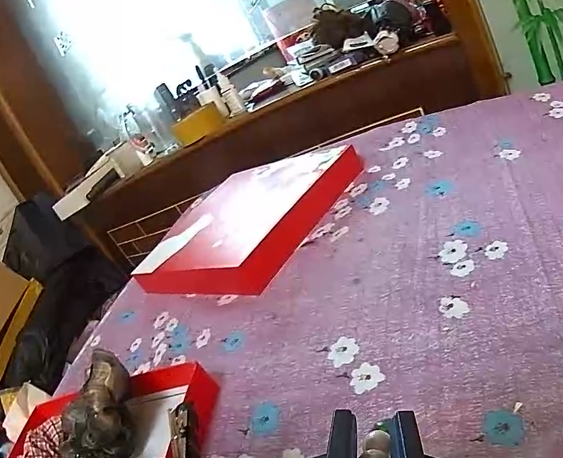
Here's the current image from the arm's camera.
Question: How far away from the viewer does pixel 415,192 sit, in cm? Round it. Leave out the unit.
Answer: 43

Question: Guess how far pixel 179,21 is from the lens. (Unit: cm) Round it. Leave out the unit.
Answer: 102

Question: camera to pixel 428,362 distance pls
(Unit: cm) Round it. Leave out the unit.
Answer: 24

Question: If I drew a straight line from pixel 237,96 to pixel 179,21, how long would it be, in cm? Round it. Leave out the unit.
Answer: 35

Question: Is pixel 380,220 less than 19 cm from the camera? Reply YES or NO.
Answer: NO.

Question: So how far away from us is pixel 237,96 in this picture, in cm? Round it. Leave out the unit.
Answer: 87

